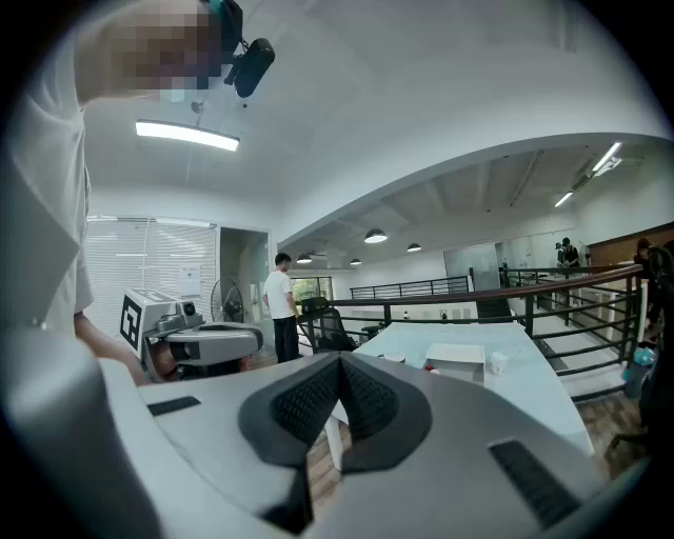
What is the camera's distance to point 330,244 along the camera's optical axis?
6876 millimetres

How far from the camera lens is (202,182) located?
198.5 cm

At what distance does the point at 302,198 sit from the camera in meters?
2.608

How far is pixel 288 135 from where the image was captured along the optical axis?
80.57 inches

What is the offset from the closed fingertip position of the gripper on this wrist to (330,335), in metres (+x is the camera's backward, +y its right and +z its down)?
(-1.523, -0.083, 0.619)

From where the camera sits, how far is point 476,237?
466.7 cm

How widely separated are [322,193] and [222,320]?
2.362 meters

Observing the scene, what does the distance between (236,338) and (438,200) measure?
6012 mm

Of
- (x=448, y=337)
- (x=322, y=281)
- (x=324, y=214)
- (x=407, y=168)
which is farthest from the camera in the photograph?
(x=322, y=281)

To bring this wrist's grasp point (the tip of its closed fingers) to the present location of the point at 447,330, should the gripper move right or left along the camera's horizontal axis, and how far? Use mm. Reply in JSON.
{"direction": "right", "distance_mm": 822}

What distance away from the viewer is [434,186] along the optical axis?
149.03 inches

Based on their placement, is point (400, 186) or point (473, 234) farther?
point (473, 234)

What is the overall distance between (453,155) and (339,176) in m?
1.445

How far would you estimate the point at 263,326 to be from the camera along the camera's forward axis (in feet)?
10.297

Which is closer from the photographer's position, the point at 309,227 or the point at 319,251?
the point at 309,227

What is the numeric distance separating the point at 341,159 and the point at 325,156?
418mm

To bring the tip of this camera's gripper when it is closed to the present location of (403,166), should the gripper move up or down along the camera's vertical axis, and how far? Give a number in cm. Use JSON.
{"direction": "up", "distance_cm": 115.2}

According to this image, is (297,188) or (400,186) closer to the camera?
(400,186)

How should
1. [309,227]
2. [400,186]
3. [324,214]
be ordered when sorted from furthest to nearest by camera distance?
1. [309,227]
2. [324,214]
3. [400,186]

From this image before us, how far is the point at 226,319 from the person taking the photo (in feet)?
6.132

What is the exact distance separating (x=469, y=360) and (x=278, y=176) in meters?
3.943

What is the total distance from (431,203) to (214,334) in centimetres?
607.7

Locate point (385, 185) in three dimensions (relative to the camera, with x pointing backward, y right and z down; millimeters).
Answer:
(-1556, 514, -942)

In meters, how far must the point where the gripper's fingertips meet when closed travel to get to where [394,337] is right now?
1.141

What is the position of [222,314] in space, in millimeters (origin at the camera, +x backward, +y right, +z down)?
(-1844, -1576, 567)

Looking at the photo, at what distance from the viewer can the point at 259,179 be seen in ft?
9.111

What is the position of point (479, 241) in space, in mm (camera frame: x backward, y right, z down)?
(-4602, 5141, -1133)
